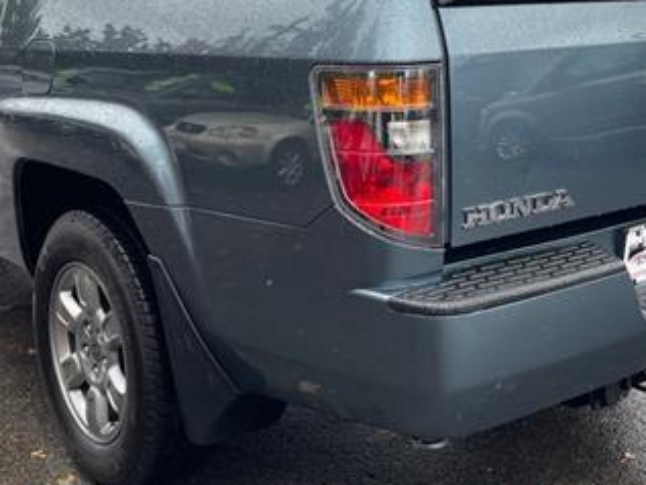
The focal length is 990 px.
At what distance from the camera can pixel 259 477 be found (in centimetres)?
316

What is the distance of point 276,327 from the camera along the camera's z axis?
2.33 m

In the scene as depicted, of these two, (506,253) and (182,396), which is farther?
(182,396)

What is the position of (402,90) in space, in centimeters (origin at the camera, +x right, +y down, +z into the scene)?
(16, -31, 202)

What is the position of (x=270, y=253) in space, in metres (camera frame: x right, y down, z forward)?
(-0.12, 0.02, 2.27)

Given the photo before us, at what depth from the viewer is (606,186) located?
2.38 meters

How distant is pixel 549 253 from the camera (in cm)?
232

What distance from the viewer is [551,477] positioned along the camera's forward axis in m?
3.10

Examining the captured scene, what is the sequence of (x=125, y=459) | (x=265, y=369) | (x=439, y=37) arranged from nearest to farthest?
(x=439, y=37)
(x=265, y=369)
(x=125, y=459)

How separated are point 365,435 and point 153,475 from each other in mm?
843

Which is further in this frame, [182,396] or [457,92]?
[182,396]

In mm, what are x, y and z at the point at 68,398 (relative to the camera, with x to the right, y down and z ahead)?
(-799, 485, 3176)

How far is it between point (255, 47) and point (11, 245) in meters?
1.54

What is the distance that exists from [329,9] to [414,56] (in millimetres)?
232

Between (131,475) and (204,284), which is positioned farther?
(131,475)

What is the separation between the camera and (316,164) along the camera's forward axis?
83.3 inches

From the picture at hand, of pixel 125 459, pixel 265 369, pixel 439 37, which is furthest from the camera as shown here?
pixel 125 459

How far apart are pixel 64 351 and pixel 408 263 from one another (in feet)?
5.02

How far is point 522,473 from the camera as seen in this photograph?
3130mm

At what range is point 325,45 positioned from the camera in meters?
2.08

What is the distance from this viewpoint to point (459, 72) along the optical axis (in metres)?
2.05

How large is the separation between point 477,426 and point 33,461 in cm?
174

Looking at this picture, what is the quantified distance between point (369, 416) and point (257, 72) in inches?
32.0
